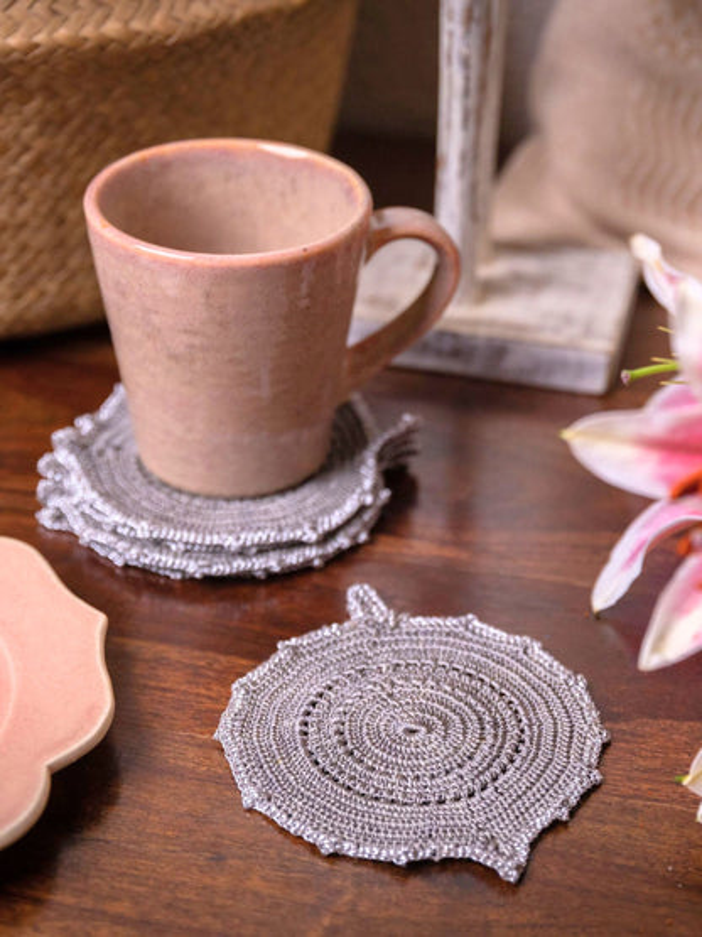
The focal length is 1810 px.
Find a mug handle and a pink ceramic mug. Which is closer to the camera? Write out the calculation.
Mug handle: at (419, 308), depth ≈ 63.5 cm
Pink ceramic mug: at (243, 303), depth ≈ 56.1 cm
Comparison: 56.1 < 63.5
Answer: pink ceramic mug
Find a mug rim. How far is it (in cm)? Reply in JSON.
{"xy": [205, 255], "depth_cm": 55.4}
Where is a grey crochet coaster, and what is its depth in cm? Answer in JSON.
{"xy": [414, 738], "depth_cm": 52.9}
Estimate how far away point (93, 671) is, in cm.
52.3
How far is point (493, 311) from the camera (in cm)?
70.6
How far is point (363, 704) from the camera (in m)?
0.54
